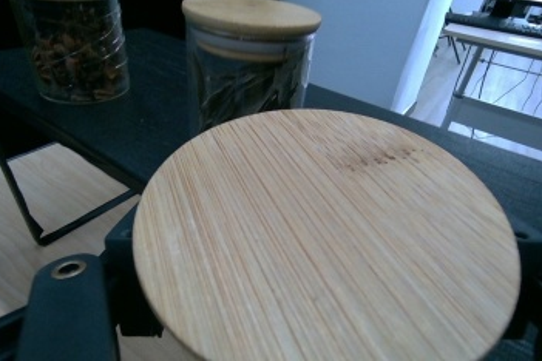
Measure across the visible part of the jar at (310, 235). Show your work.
True size ≈ 7.8 cm
Edges: (133, 235), (513, 235)
Size in pixels = 513 - 133 = 380 px
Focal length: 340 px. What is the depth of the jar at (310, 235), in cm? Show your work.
Depth = focal length × true size / size in pixels = 340 × 7.8 / 380 = 7.0 cm
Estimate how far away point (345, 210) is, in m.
0.07
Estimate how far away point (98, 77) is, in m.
0.24
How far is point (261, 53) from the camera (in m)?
0.15
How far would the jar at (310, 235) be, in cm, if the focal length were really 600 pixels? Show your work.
Depth = focal length × true size / size in pixels = 600 × 7.8 / 380 = 12.3 cm
